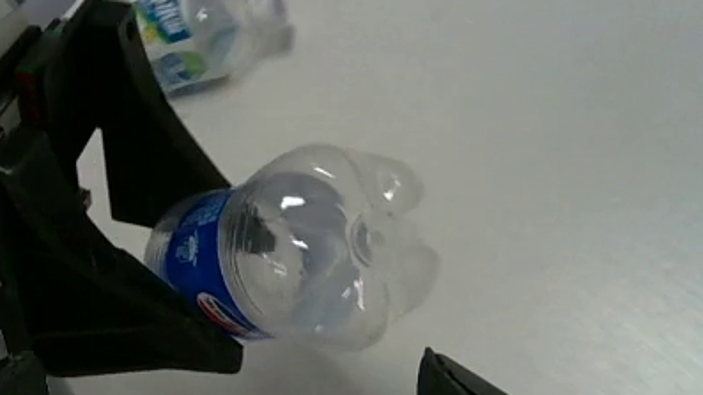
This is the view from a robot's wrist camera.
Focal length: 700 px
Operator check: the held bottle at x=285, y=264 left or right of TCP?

Should be right.

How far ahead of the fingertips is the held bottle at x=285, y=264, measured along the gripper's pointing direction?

50 millimeters along the approach axis.

